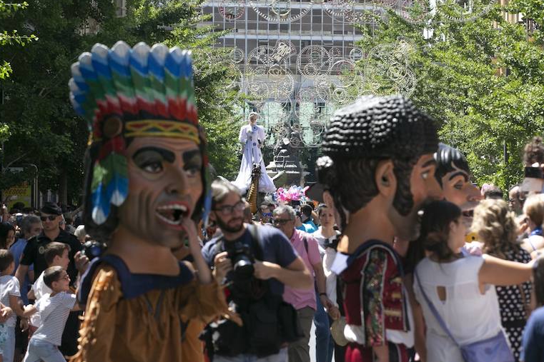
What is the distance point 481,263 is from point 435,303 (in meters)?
0.31

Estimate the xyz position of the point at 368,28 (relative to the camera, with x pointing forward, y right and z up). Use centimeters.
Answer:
(5030, 416, 659)

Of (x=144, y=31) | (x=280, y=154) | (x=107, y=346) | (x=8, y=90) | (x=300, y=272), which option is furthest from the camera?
(x=280, y=154)

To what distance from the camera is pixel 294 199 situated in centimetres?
4192

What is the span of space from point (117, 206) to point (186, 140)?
0.51 meters

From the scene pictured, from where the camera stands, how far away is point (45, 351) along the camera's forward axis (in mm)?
9938

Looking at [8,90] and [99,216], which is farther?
[8,90]

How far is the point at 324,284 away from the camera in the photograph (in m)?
10.7

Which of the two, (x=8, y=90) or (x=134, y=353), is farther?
(x=8, y=90)

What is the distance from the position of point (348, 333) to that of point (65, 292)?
468cm

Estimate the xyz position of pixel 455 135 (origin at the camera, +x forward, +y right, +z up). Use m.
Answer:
(34.09, 5.36, 1.33)

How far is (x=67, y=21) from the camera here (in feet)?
87.5

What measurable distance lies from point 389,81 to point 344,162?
33.2 m

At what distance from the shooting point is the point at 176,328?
19.3ft

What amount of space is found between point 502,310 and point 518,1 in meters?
14.9

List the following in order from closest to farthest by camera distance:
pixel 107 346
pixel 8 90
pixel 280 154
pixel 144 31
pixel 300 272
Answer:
pixel 107 346 → pixel 300 272 → pixel 8 90 → pixel 144 31 → pixel 280 154

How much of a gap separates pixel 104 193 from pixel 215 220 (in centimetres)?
118

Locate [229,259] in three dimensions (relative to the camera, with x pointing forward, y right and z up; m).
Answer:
(6.30, -0.23, -0.42)

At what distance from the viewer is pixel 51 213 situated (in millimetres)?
11157

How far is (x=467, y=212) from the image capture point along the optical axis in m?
7.86

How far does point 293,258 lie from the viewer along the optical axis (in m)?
6.74

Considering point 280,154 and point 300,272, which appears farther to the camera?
point 280,154

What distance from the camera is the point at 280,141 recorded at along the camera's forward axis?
47157mm
